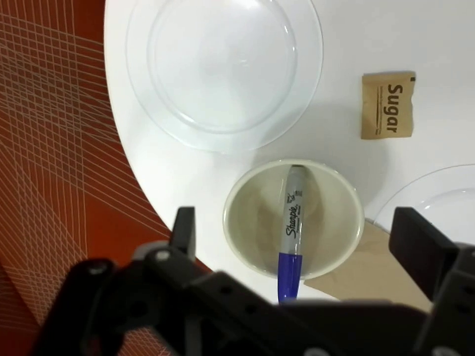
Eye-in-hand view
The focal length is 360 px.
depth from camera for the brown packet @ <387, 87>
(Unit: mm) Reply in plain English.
From the lens, the brown packet @ <387, 87> is about 337 millimeters away.

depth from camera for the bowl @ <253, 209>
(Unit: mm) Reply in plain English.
From the lens, the bowl @ <253, 209> is about 384 millimeters away.

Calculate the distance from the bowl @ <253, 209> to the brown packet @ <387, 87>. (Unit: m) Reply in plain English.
The real-world distance between the bowl @ <253, 209> and the brown packet @ <387, 87> is approximately 0.17 meters.

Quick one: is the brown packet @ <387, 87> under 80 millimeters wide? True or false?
true

